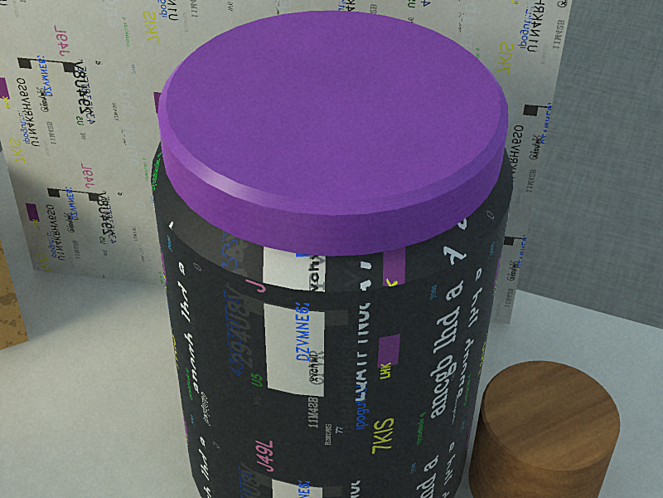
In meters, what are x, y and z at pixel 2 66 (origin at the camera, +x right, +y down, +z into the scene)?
(-0.102, -0.057, 0.314)

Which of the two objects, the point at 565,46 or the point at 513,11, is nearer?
the point at 513,11

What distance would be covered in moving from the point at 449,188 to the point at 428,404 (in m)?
0.064

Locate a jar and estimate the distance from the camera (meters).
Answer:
(330, 253), 0.206 meters

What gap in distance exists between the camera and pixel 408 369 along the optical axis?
23.2cm

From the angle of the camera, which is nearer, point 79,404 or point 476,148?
point 476,148

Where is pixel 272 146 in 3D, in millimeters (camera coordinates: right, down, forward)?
(-13, -22, 212)

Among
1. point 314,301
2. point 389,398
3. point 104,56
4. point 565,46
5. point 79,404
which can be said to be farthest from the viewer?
point 565,46

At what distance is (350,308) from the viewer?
0.698 feet

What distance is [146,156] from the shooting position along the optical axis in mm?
330

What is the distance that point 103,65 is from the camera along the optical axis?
1.011ft

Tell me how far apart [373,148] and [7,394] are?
0.592ft

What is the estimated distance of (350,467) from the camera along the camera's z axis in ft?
0.825

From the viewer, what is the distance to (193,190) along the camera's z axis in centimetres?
21.2

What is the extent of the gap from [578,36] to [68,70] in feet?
0.940

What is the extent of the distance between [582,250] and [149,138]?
0.564ft

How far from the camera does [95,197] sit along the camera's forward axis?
34.5 centimetres

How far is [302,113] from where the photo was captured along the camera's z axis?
0.221 m
